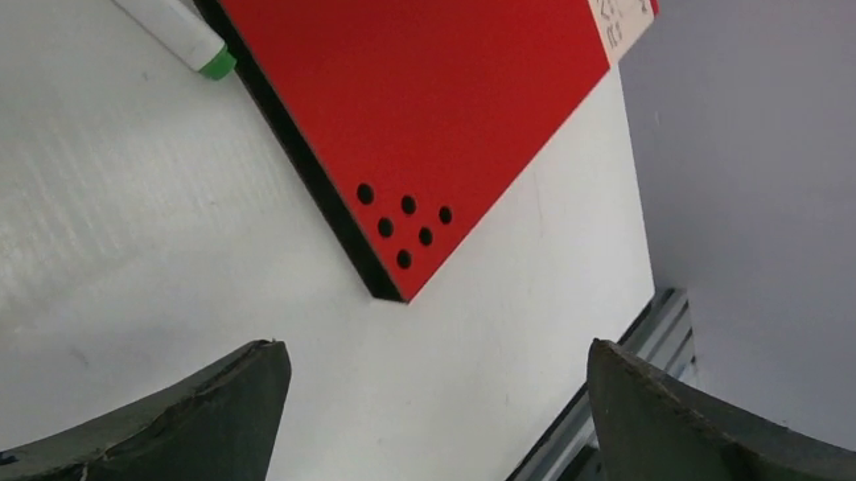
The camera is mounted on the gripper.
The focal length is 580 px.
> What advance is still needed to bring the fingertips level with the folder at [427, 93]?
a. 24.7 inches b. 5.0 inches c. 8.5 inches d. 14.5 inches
b.
